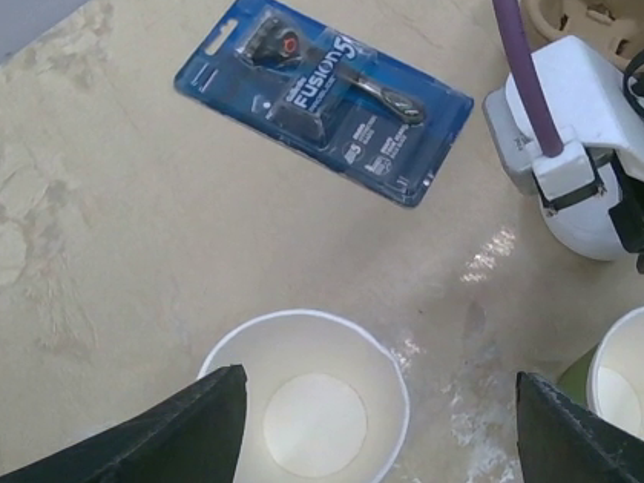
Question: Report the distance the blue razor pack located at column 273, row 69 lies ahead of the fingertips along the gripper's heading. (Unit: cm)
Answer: 32.4 cm

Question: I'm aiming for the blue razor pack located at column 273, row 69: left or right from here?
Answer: Left

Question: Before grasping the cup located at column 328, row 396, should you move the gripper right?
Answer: No

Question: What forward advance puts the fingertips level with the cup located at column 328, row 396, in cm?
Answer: 10.6 cm

